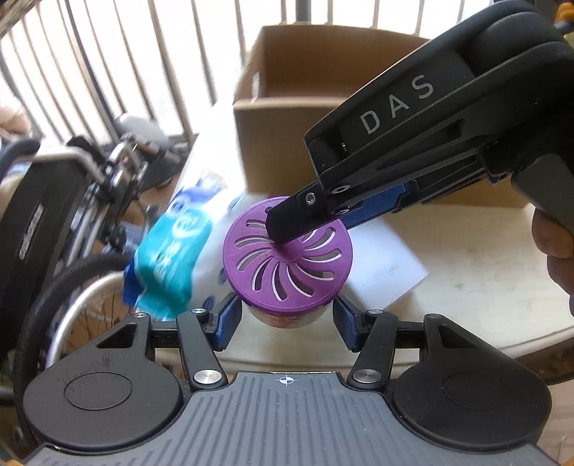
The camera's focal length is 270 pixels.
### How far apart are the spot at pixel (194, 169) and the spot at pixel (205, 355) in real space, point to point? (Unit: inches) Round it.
10 inches

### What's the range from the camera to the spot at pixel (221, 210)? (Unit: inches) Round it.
7 inches

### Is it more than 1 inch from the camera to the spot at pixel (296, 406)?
yes

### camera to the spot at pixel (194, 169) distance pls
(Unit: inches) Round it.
11 inches

